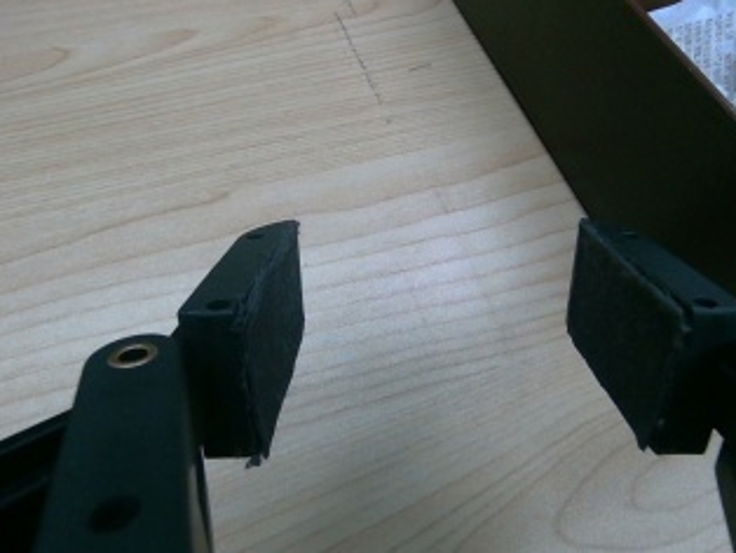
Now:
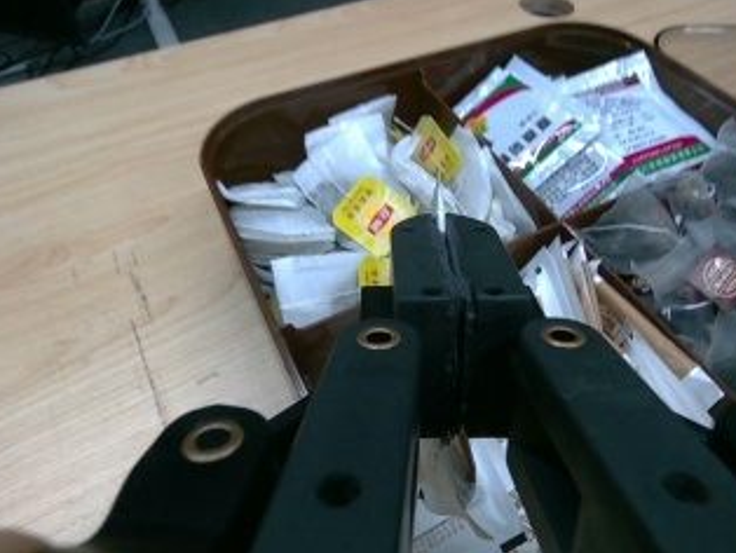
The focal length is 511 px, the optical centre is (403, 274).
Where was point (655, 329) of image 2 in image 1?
out of view
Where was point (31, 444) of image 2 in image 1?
[244, 89]
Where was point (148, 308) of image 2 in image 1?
[352, 5]
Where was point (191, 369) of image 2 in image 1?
[401, 58]
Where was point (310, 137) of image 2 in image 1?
out of view
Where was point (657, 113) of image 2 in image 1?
out of view
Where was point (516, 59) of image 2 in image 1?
out of view
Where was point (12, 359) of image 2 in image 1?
[218, 23]
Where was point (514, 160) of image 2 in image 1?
out of view
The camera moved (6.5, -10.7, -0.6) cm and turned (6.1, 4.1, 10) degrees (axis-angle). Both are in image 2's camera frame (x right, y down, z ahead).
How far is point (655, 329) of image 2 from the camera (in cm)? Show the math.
Same point in image 1: out of view, so can't triangulate
Depth ≈ 18.2 cm
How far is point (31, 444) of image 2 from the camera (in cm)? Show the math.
Same point in image 1: (244, 89)
Lens distortion: small
With the camera's turn undone = (244, 89) rotated by (-6.1, -4.1, -10) degrees = (183, 177)
Parallax in y = 177 − 444 = -267 px
Pixels from centre = 177 − 274 = -97 px
Depth = (focal length × move down − pixels from centre × move ahead) / parallax = (511 × (-10.7) − (-97) × (-0.6)) / (-267) = (-5467.7 − 58.2) / (-267) = -5525.9 / (-267) = 20.7 cm
